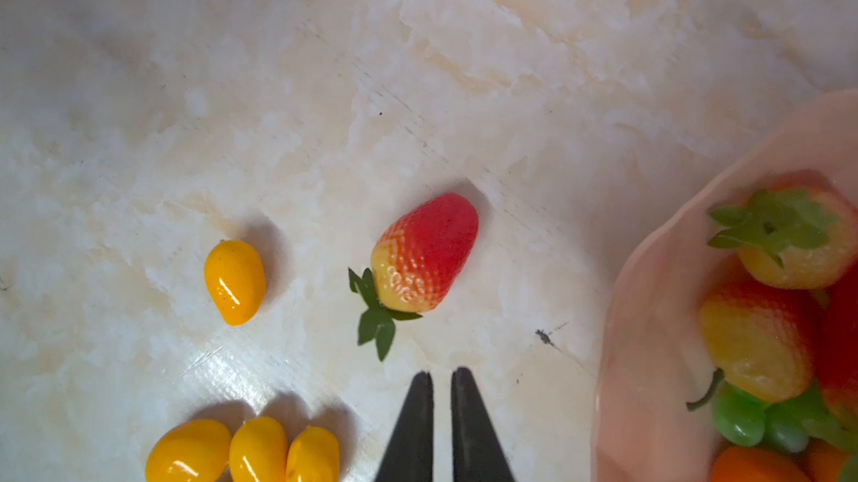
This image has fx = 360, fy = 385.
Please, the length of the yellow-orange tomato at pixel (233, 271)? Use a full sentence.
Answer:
The physical length of the yellow-orange tomato at pixel (233, 271) comes to roughly 3.7 centimeters.
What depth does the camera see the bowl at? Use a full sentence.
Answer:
Seen from the camera, the bowl lies at a depth of 14.3 centimeters.
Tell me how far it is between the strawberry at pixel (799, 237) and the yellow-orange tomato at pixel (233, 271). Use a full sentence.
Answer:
The 3D distance between the strawberry at pixel (799, 237) and the yellow-orange tomato at pixel (233, 271) comes to 23.6 centimeters.
